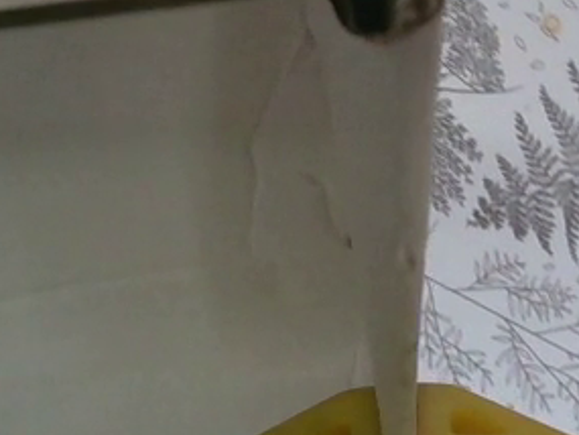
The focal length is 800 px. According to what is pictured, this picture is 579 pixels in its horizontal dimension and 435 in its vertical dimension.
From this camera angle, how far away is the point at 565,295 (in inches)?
13.04

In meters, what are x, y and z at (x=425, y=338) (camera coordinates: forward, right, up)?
(0.316, 0.054, -0.047)

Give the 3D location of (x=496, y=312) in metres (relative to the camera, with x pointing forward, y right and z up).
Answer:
(0.324, 0.085, -0.039)

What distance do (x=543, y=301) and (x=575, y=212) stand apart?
42 mm

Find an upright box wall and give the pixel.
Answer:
[374, 196]

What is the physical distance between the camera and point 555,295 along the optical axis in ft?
1.082

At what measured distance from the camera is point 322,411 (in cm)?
8.9

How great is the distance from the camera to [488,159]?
32.8 cm

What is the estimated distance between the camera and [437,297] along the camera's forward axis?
0.318m

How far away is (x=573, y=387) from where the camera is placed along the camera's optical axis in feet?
1.078

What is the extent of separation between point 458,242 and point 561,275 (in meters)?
0.050

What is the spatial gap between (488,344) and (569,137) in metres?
0.097

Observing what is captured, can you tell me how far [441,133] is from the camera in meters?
0.324

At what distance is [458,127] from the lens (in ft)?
1.070

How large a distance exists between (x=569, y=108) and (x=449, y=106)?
0.191ft
